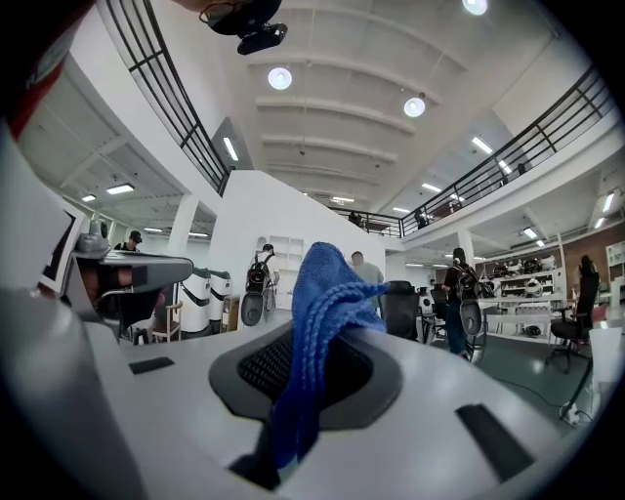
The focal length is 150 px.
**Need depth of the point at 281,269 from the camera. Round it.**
9 ft

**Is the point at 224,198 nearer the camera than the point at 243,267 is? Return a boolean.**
false

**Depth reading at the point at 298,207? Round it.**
11 ft

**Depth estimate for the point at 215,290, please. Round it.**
7 ft

